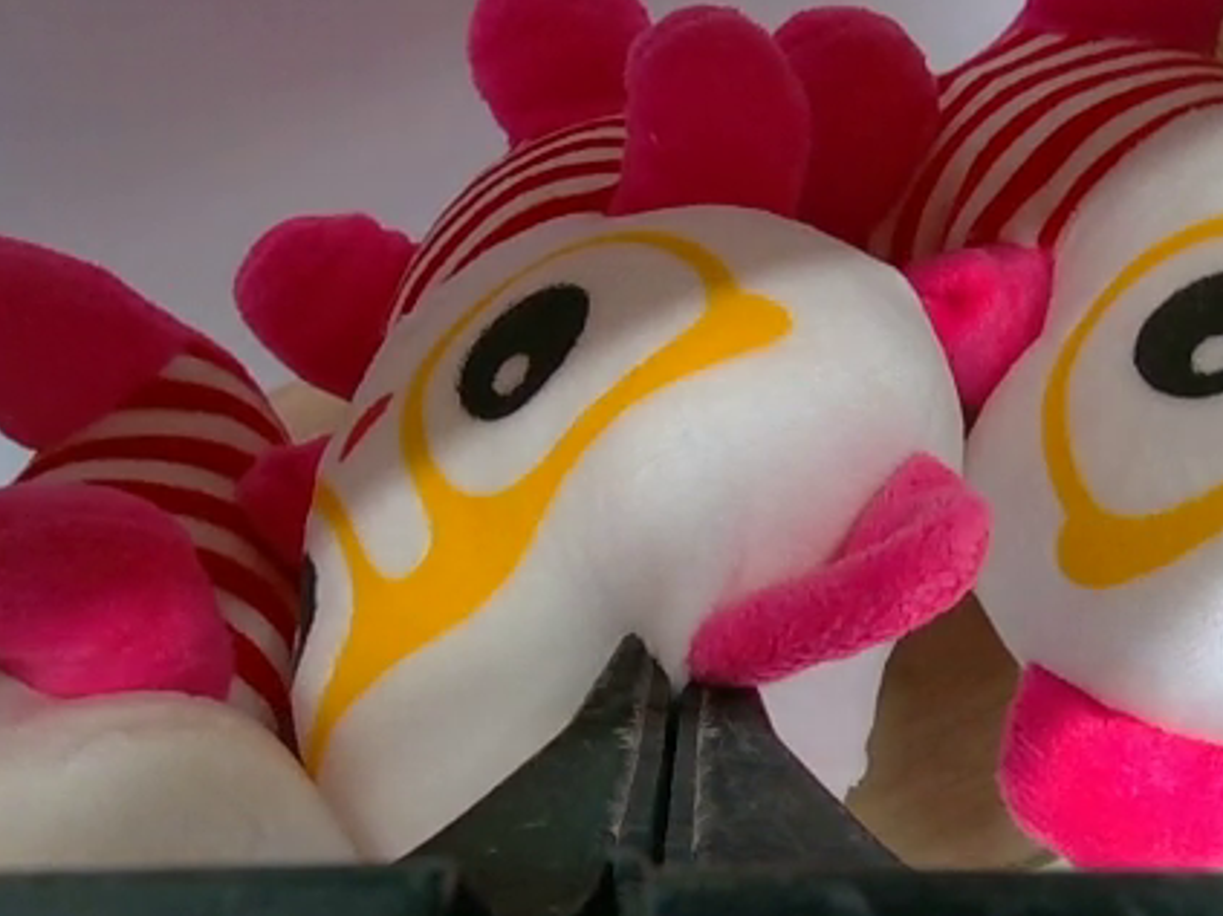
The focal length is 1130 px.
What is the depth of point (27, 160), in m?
0.300
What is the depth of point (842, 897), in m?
0.033
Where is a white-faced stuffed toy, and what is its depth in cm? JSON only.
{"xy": [654, 411], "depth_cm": 13.8}
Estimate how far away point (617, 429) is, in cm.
13.9
